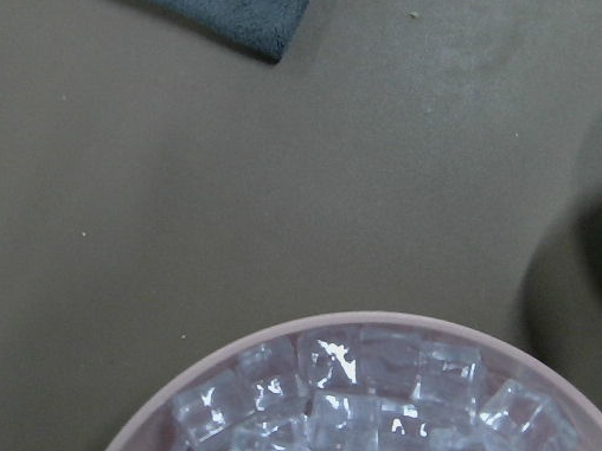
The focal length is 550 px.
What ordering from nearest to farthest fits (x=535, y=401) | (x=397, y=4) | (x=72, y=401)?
(x=535, y=401)
(x=72, y=401)
(x=397, y=4)

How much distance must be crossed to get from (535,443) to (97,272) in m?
0.200

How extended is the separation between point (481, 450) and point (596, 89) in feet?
0.635

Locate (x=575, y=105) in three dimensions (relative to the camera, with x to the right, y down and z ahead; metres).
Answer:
(0.140, -0.061, 0.286)

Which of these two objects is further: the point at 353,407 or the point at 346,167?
the point at 346,167

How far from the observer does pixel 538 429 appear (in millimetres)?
199

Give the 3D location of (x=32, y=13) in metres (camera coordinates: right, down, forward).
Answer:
(-0.133, -0.106, 0.266)

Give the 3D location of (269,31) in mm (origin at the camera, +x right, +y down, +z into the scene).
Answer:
(-15, -94, 264)

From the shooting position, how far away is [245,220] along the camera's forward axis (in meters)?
0.270

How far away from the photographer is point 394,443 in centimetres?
20.6

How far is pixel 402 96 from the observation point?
0.279 m

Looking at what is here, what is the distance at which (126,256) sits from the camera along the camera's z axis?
26.4 cm

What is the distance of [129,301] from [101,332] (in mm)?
20

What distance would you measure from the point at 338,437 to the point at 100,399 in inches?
4.85

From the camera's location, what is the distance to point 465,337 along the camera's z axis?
0.194m

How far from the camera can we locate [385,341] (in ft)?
0.655

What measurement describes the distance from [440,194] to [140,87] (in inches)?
6.25

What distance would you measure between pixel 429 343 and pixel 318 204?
0.325ft

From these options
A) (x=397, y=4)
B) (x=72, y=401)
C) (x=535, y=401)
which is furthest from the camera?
(x=397, y=4)

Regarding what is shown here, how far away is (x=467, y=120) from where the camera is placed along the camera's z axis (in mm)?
281

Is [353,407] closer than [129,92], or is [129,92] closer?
[353,407]

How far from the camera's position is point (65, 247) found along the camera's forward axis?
262 mm
